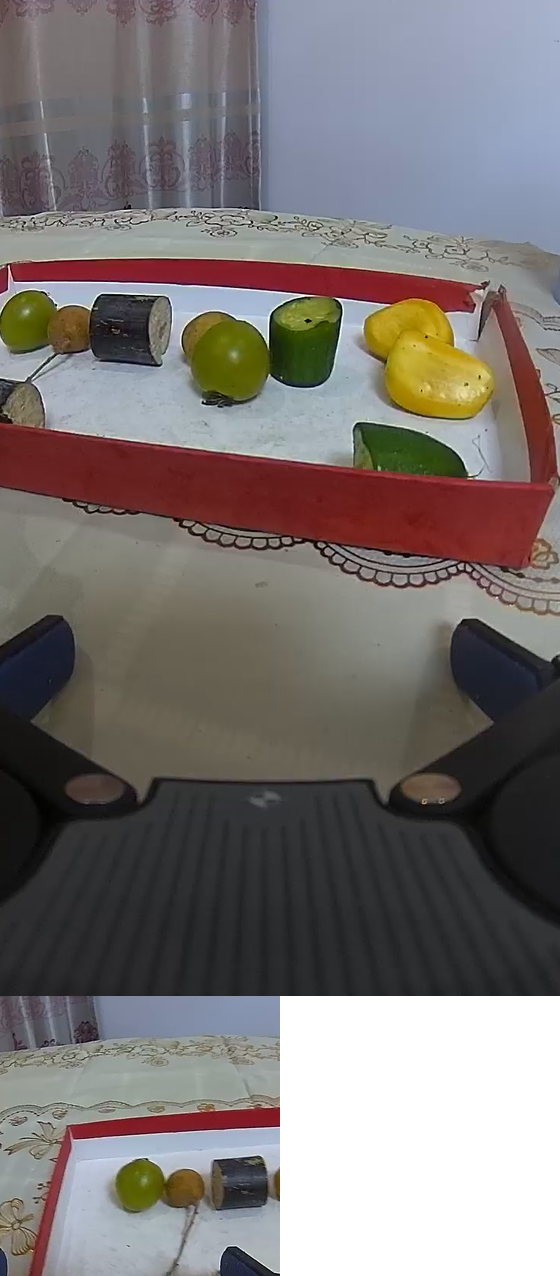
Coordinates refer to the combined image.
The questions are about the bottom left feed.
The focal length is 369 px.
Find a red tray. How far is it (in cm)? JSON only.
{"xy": [49, 1210], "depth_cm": 23.0}
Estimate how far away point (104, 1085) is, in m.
0.45
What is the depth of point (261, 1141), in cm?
30.2
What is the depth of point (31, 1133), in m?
0.37
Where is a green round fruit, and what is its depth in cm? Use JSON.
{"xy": [138, 1184], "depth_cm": 24.3}
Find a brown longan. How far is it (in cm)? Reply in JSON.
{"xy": [183, 1187], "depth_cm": 24.3}
